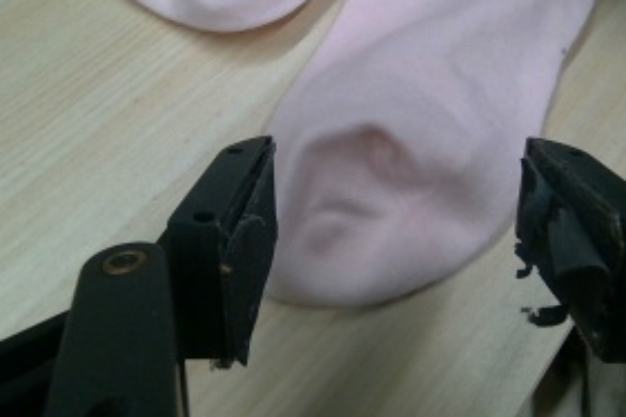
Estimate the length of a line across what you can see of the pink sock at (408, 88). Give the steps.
Physical size ≈ 7.0 cm
Edge pixels: (316, 54), (529, 134)
Apparent size = √((529 − 316)² + (134 − 54)²) = 228 px
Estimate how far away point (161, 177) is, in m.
0.135
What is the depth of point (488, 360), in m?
0.123
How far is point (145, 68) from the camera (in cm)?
14.8
